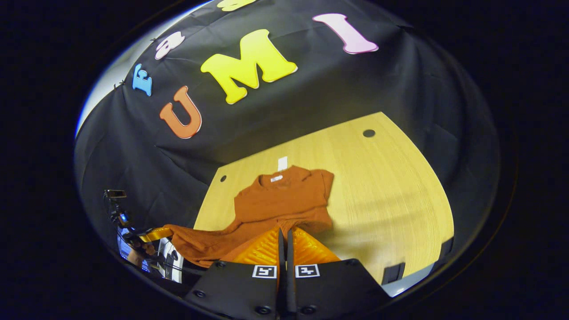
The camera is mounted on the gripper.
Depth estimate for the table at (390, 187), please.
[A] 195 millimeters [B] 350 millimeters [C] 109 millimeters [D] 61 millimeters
B
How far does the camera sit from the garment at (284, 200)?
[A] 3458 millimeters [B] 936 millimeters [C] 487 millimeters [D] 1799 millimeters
C
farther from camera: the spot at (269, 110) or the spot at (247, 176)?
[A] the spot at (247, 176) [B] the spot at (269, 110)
A
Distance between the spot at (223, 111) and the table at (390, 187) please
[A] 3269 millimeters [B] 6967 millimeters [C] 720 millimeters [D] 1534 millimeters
C
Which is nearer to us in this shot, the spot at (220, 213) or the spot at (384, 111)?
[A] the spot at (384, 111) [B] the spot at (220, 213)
A
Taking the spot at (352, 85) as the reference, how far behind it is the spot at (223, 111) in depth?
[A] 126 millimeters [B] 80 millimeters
A
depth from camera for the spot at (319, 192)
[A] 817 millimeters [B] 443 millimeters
B
